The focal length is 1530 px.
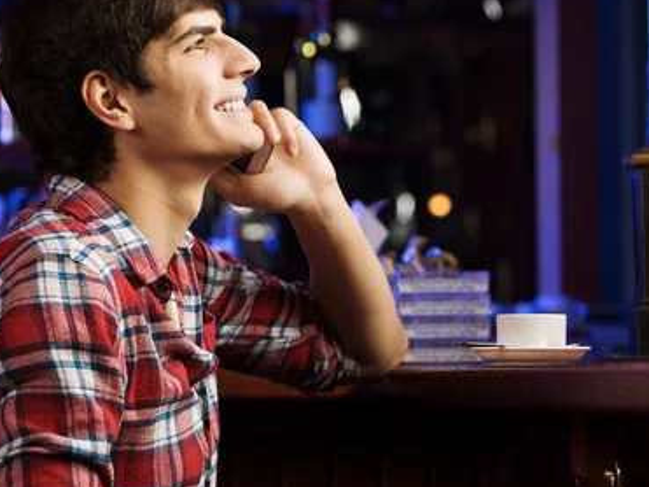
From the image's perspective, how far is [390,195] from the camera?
164 inches

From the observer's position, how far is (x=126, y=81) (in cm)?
147

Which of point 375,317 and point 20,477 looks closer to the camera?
point 20,477

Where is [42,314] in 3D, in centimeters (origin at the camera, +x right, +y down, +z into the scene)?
(-23, 6, 128)

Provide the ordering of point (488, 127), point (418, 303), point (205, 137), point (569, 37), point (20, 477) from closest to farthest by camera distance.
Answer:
point (20, 477), point (205, 137), point (418, 303), point (569, 37), point (488, 127)

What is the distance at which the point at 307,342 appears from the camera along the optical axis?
5.63ft

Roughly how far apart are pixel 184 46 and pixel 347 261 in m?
0.34

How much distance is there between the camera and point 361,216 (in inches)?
84.3

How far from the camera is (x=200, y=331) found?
5.04ft

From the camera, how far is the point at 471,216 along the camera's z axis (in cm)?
445

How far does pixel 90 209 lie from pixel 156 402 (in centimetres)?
20

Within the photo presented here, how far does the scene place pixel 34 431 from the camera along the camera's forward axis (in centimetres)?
124

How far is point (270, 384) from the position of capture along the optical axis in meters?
1.85

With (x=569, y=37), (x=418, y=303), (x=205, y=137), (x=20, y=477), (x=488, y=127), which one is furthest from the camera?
(x=488, y=127)

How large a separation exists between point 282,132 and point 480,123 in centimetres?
287

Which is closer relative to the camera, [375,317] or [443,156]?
[375,317]

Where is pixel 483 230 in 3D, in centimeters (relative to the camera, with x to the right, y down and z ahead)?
(46, -4, 446)

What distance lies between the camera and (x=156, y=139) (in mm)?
1477

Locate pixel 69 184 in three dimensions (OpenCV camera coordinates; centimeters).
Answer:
(-25, -6, 147)

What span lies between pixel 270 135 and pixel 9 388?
46cm

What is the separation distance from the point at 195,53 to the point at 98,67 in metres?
0.10

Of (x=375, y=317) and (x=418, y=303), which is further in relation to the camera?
(x=418, y=303)

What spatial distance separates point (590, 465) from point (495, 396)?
124 millimetres
